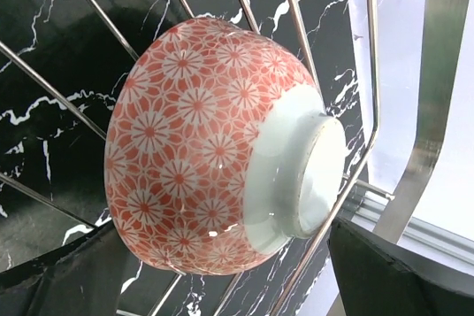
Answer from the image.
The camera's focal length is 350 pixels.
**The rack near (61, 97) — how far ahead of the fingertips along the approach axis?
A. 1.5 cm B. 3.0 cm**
B.

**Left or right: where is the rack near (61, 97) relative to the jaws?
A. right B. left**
B.

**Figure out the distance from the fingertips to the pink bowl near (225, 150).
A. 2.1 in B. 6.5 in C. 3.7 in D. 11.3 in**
A.

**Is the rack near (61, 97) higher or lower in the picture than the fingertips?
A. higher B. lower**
A.

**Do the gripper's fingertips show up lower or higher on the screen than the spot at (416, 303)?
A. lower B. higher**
B.

